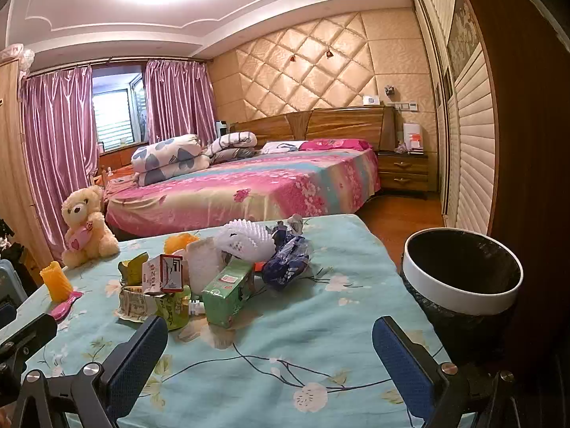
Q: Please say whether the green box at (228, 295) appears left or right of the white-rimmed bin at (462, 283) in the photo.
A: left
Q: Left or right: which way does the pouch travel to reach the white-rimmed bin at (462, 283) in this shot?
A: right
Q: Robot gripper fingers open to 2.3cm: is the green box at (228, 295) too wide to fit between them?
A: yes
